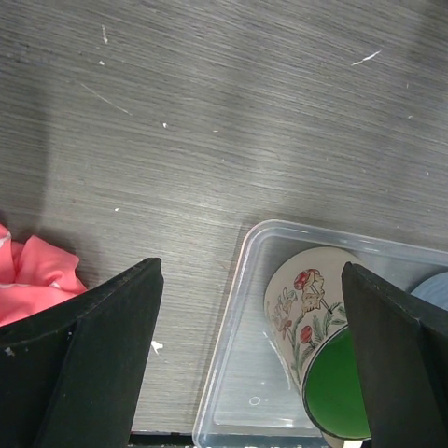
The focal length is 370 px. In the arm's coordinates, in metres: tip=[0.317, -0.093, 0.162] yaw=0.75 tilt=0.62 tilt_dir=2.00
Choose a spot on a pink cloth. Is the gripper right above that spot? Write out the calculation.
Pink cloth: at (5, 271)
Spot straight below the gripper: (211, 193)
Offset right in the image ~ -0.144 m
Offset up in the image ~ -0.045 m
Image right, in the arm's axes = (cos(yaw), sin(yaw)) = (cos(0.75), sin(0.75)) = (0.732, 0.682)
Image up, in the arm's axes = (-sin(yaw), cos(yaw)) = (-0.682, 0.732)
Move = offset right * image right + offset up * image up = -0.144 * (0.732, 0.682) + (-0.045) * (-0.682, 0.732) = (-0.075, -0.131) m
Goal = tip + move = (0.317, -0.093) + (-0.075, -0.131) = (0.242, -0.224) m
Length of the move = sqrt((-0.075)**2 + (-0.131)**2) = 0.151 m
Lined up (within 0.02 m)? 0.151 >= 0.02, so no
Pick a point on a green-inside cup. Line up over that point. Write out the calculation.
Green-inside cup: at (322, 374)
Spot straight below the gripper: (211, 193)
Offset right in the image ~ 0.056 m
Offset up in the image ~ -0.095 m
Image right, in the arm's axes = (cos(yaw), sin(yaw)) = (cos(0.75), sin(0.75)) = (0.732, 0.682)
Image up, in the arm's axes = (-sin(yaw), cos(yaw)) = (-0.682, 0.732)
Move = offset right * image right + offset up * image up = 0.056 * (0.732, 0.682) + (-0.095) * (-0.682, 0.732) = (0.106, -0.031) m
Goal = tip + move = (0.317, -0.093) + (0.106, -0.031) = (0.423, -0.124) m
Length of the move = sqrt(0.106**2 + (-0.031)**2) = 0.110 m
Lined up to begin with (within 0.02 m)? 0.110 >= 0.02, so no
